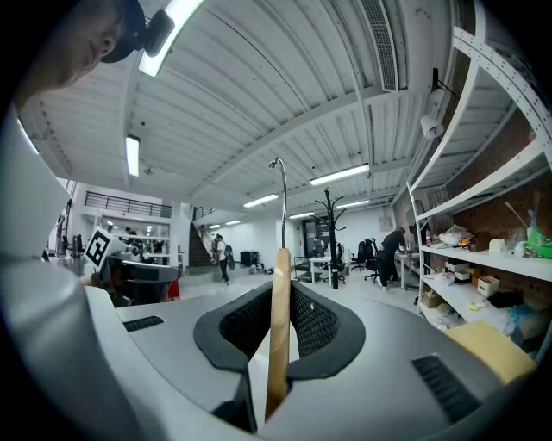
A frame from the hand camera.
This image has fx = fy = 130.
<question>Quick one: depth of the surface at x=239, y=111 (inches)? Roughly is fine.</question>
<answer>54 in.</answer>
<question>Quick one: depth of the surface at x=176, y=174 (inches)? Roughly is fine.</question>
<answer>100 in.</answer>
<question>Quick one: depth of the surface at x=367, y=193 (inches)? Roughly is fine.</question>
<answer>161 in.</answer>
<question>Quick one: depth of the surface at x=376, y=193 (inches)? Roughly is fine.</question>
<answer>161 in.</answer>
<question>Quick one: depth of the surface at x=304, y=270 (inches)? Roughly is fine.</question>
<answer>146 in.</answer>
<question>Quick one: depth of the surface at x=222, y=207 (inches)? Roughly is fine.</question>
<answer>178 in.</answer>
